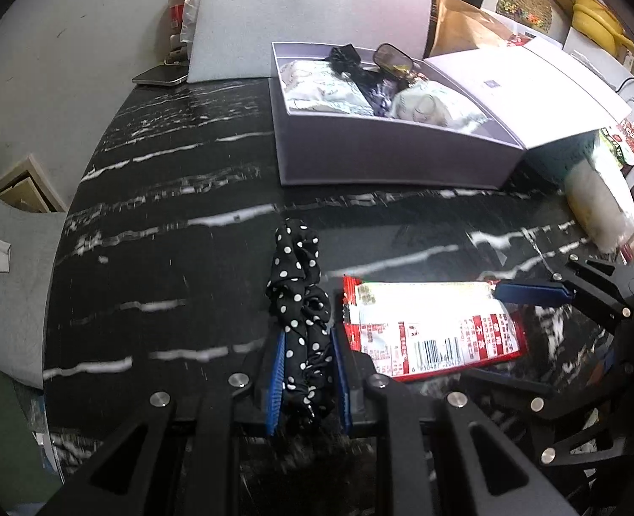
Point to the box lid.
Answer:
(523, 91)

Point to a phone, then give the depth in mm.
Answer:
(160, 75), 291 mm

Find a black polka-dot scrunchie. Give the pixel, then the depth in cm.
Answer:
(296,291), 11.5 cm

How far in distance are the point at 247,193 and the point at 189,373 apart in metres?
0.124

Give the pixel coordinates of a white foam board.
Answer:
(306,23)

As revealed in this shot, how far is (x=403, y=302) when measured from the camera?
0.447 ft

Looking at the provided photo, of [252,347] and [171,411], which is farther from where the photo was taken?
[252,347]

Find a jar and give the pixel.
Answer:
[180, 15]

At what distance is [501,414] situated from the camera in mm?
112

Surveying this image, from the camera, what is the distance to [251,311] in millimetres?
134

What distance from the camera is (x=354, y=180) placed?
19.1cm

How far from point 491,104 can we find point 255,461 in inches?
14.53

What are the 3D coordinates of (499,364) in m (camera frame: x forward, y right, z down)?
(0.130, 0.121, 0.070)

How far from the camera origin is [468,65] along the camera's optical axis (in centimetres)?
24.4

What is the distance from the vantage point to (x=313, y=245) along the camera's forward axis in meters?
0.129

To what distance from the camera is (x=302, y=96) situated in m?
0.209

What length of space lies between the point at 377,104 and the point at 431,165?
108 millimetres

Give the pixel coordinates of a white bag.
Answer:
[599,210]

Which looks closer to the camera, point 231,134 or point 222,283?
point 222,283

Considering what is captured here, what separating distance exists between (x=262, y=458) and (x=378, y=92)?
32.5cm

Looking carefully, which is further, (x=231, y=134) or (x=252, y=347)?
(x=231, y=134)

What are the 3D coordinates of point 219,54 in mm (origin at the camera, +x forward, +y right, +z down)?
(267, -134, -288)

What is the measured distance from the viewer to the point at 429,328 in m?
0.130
